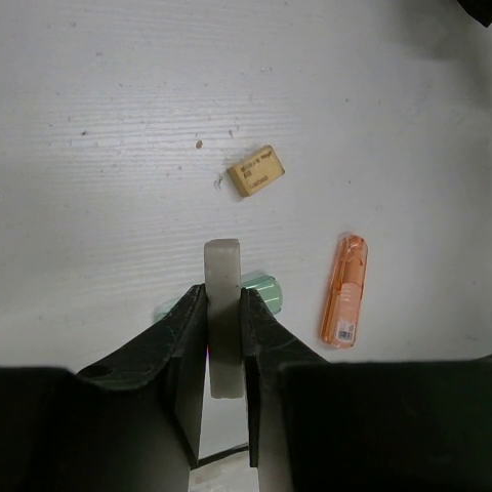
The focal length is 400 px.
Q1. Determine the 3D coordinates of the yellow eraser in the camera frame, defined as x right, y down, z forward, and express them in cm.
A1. [1.4, -5.5, 26.7]

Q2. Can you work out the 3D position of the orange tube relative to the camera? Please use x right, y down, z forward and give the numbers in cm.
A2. [7.4, 5.0, 29.5]

